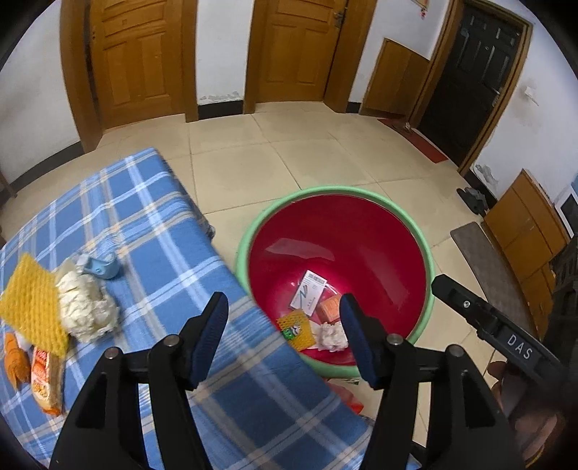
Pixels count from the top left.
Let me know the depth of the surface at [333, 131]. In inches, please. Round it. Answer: 61
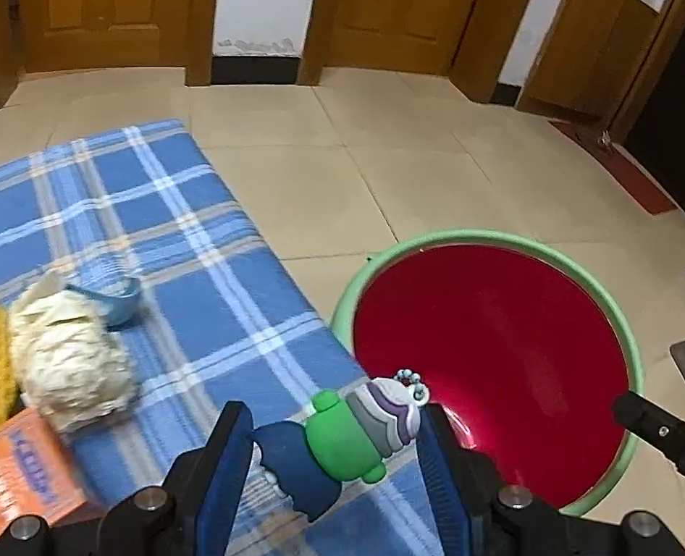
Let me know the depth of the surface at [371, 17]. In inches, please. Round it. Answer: 71
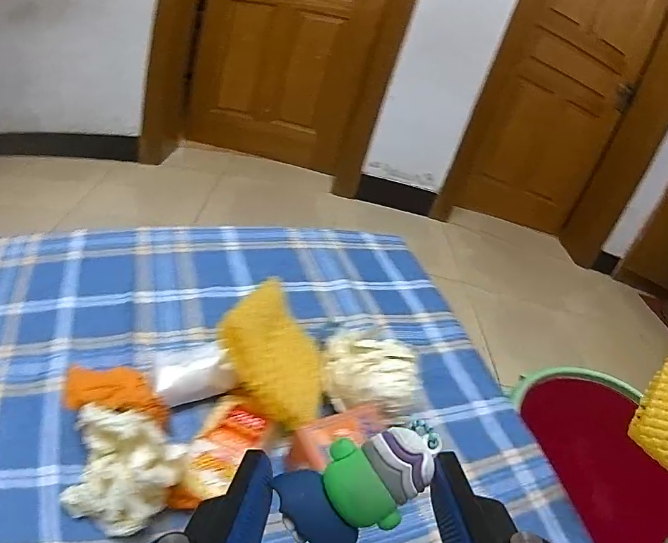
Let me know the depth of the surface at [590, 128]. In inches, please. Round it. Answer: 75
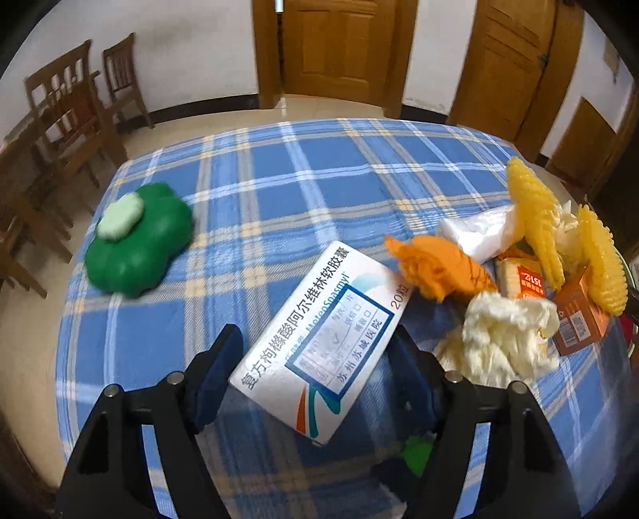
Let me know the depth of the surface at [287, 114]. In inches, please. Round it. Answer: 56
